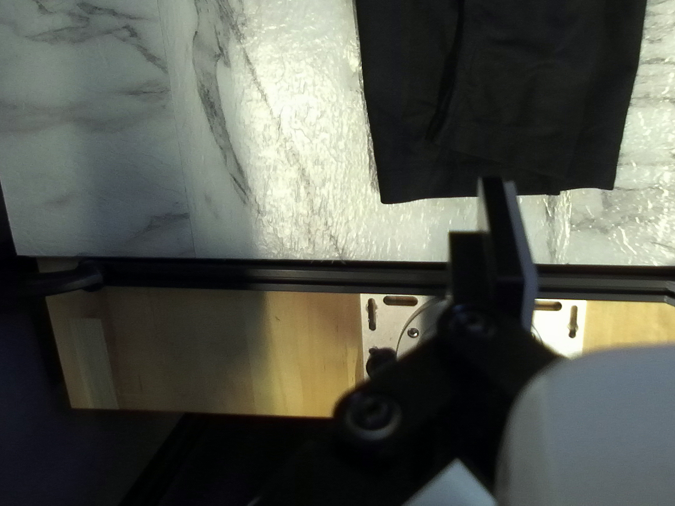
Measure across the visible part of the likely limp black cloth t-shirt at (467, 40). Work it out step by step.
Physical size ≈ 19.7 cm
Opposite edges: (359, 40), (640, 40)
Size in the image = 640 - 359 = 281 px
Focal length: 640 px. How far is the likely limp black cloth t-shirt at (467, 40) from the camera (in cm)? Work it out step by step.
Distance from the camera = focal length * physical size / size in the image = 640 * 19.7 / 281 = 44.9 cm
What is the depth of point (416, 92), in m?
0.466
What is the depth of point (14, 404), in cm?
58.3
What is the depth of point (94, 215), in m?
0.529
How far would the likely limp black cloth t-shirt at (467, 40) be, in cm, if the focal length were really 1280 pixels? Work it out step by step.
Distance from the camera = focal length * physical size / size in the image = 1280 * 19.7 / 281 = 89.7 cm
